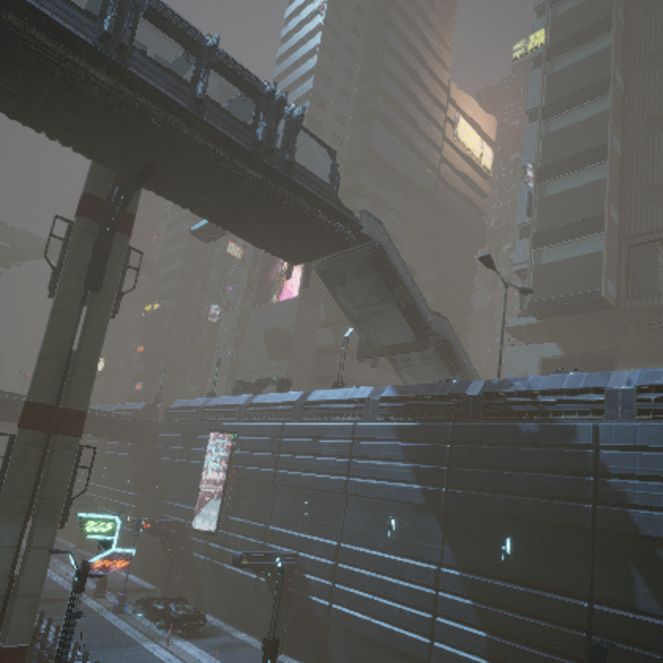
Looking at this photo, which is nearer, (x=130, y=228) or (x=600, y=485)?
(x=600, y=485)

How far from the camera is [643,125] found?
133 feet

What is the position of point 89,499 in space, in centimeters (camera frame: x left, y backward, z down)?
(2242, -4692, 1582)

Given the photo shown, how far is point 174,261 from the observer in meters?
77.8

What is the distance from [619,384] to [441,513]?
28.4 feet

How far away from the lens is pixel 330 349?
52260 mm

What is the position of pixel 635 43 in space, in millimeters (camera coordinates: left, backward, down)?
(-25399, -43598, -23679)

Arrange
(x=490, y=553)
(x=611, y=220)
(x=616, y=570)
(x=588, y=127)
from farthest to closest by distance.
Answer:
(x=588, y=127)
(x=611, y=220)
(x=490, y=553)
(x=616, y=570)

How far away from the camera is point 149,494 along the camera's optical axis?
1586 inches

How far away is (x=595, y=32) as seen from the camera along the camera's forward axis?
43460 mm

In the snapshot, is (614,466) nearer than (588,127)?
Yes

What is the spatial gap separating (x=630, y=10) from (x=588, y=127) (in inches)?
503

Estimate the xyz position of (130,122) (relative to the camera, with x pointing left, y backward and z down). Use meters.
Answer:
(7.09, -19.50, -7.29)

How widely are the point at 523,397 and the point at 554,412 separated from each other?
1487mm

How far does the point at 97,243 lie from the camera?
22.6 metres

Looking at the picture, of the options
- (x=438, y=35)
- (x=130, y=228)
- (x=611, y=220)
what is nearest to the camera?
(x=130, y=228)

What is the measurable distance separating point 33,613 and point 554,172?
44.2 m

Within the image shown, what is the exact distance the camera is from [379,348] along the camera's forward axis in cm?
3102

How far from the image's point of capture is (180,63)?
75.2 ft

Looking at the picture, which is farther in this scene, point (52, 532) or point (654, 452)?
point (52, 532)

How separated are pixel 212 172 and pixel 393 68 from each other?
48442mm

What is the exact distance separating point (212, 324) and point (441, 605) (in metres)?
56.4

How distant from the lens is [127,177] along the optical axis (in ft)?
72.1
